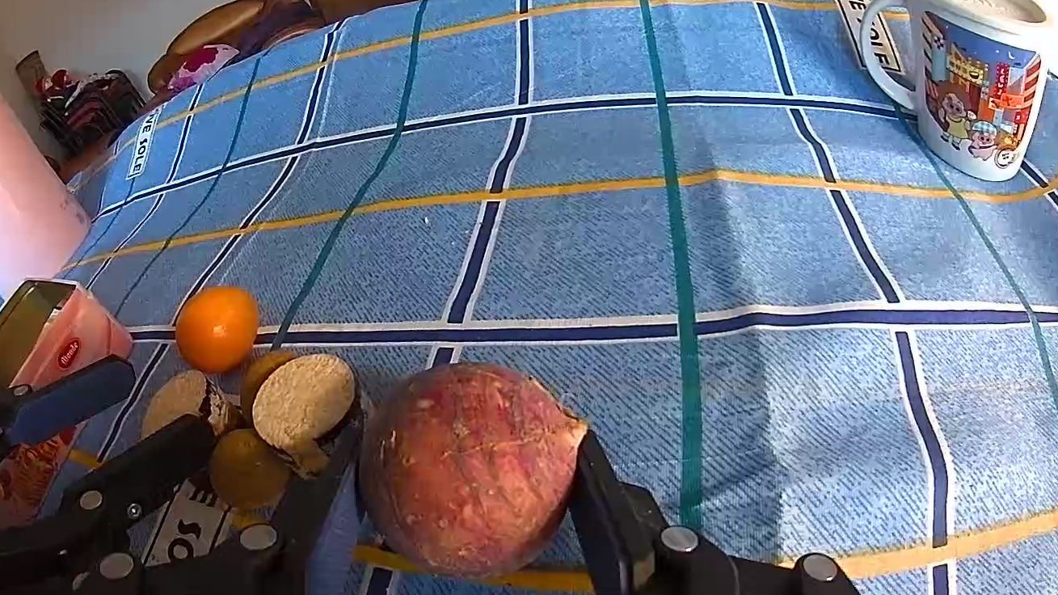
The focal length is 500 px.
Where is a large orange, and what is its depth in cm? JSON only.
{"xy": [217, 323], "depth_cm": 18.0}
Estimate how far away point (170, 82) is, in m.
2.85
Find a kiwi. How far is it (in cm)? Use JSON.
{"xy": [249, 477], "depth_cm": 13.2}
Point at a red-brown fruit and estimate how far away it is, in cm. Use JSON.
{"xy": [469, 455], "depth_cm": 9.2}
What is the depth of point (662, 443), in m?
0.12
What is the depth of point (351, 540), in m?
0.09
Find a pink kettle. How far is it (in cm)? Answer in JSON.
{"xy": [43, 225], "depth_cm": 35.2}
